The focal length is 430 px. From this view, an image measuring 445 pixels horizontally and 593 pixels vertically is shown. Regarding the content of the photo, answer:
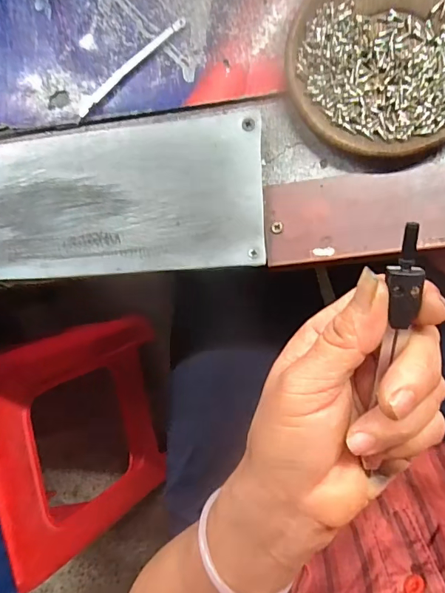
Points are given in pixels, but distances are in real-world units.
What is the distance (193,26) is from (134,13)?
1.62 inches

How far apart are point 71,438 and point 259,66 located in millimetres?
980

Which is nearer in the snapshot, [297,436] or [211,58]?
[297,436]

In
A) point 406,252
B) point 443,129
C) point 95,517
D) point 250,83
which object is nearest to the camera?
point 406,252

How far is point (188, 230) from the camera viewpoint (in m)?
0.270

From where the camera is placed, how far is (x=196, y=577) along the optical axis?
0.822ft

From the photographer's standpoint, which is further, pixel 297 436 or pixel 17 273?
pixel 17 273

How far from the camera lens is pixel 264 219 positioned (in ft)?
0.879

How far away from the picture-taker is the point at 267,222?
10.52 inches

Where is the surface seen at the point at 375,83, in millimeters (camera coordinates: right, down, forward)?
(89, -125, 253)

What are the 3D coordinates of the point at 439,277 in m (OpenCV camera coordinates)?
(0.171, -0.015, 0.342)

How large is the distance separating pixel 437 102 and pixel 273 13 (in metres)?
0.115

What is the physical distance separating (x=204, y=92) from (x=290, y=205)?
92 mm

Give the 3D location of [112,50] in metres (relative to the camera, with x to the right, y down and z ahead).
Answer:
(-0.073, -0.164, 0.289)

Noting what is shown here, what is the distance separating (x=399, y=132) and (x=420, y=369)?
148 millimetres

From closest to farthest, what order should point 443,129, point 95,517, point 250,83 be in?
point 443,129, point 250,83, point 95,517

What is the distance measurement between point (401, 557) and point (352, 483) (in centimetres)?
10.5

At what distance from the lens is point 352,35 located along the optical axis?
25.2 centimetres

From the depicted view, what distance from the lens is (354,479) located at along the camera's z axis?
7.86 inches

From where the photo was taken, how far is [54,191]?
11.31 inches

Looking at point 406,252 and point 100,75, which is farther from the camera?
point 100,75

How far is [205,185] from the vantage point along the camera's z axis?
10.55 inches

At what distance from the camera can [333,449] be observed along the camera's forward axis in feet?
0.612
